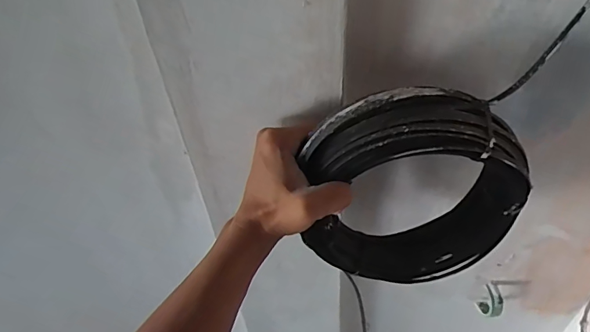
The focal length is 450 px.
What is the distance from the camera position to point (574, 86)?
38.9 cm

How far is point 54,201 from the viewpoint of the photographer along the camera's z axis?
0.618 meters

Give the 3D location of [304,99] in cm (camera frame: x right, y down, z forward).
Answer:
(0.8, -5.5, 37.5)

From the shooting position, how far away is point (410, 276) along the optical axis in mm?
439

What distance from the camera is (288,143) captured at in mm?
359

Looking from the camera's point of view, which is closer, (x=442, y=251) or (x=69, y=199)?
(x=442, y=251)

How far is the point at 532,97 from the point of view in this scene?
0.394 m

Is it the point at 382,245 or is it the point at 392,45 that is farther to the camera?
the point at 382,245

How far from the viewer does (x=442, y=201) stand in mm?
503

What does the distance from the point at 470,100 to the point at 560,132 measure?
141mm

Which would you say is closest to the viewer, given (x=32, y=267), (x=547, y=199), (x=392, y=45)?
(x=392, y=45)

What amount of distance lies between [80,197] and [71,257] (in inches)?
8.79

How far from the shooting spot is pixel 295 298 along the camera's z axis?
2.069ft

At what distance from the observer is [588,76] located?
0.382 meters

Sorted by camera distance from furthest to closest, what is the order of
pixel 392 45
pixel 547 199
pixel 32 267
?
pixel 32 267
pixel 547 199
pixel 392 45

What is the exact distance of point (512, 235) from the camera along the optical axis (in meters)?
0.554

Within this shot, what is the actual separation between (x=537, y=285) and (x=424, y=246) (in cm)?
29.0

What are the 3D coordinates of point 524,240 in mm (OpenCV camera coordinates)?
(281, 92, 552)

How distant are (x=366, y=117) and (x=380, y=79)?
6.6cm

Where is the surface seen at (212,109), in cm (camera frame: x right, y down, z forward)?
(-7.2, -5.0, 39.5)

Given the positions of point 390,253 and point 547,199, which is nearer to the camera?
point 390,253

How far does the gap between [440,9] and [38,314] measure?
97.5 centimetres

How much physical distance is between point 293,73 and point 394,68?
0.092 metres
